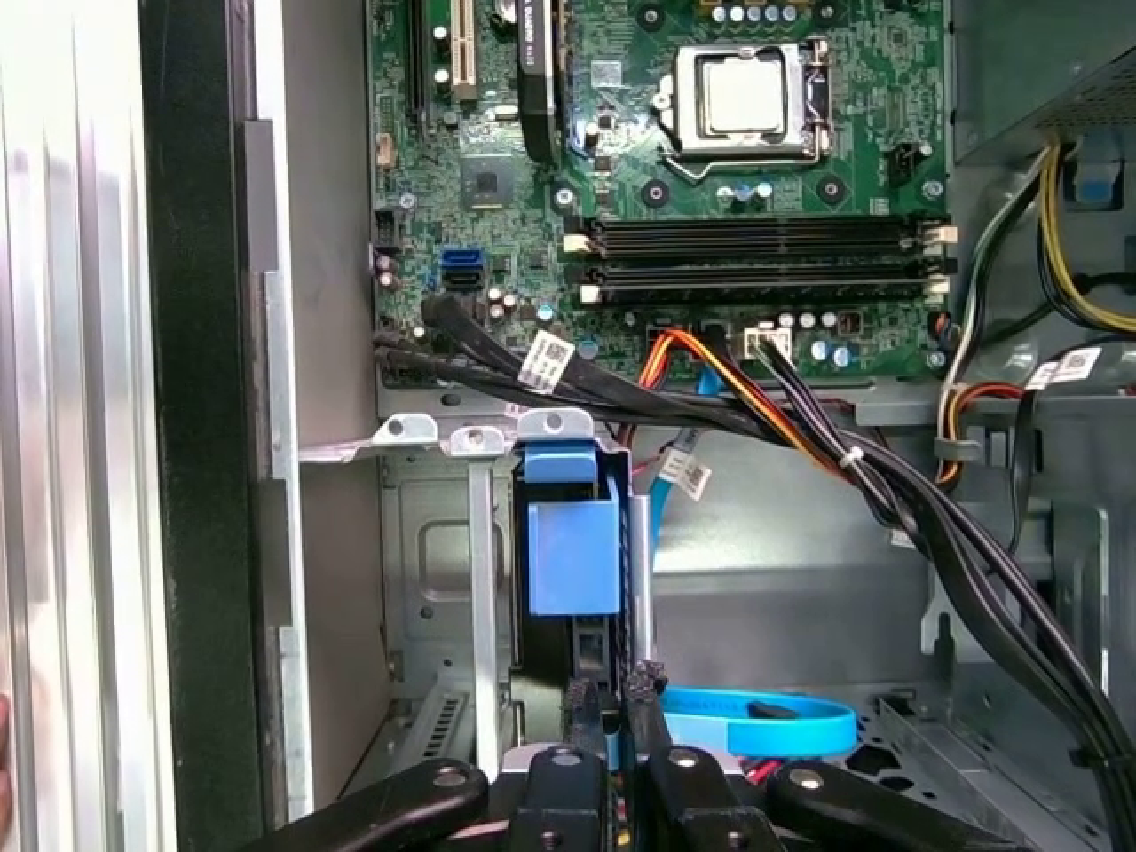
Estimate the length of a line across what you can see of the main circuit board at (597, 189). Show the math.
Actual span: about 24.4 cm
Edges: (373, 189), (945, 189)
Span in pixels = 945 - 373 = 572 px
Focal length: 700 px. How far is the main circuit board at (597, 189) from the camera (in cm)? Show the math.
Depth = focal length * actual span / span in pixels = 700 * 24.4 / 572 = 29.9 cm
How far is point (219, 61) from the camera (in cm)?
14.2
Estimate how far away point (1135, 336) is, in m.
0.261
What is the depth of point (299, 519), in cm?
15.2
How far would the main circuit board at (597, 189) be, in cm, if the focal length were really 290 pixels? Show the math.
Depth = focal length * actual span / span in pixels = 290 * 24.4 / 572 = 12.4 cm
